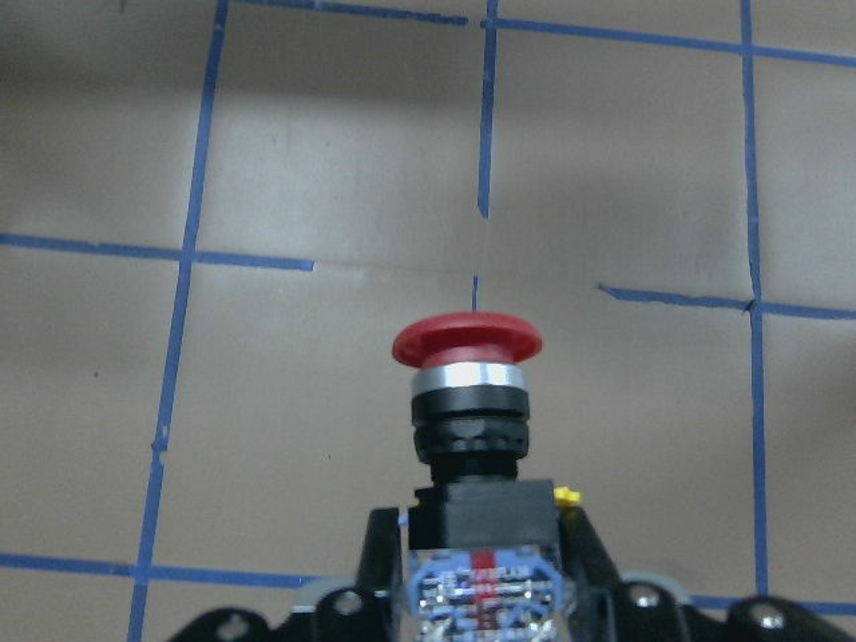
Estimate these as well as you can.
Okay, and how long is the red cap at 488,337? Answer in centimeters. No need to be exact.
4 cm.
